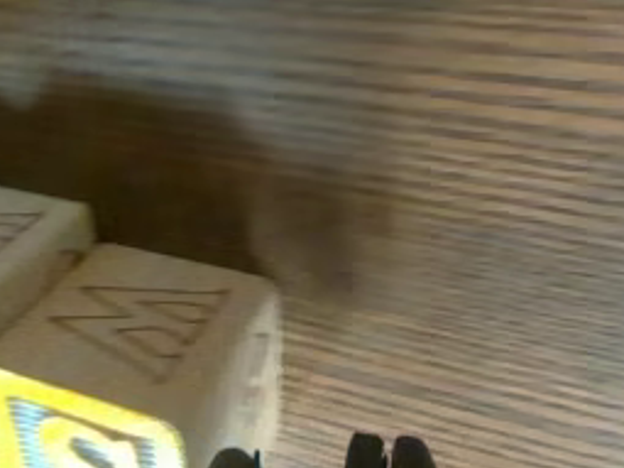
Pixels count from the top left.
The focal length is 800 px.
The estimated depth of the point at (351, 177) from the camera is 10.2 cm.
From the lens, the point at (475, 258) is about 10.2 cm away.
Measured from the camera, the point at (500, 366) is 10.9 cm away.
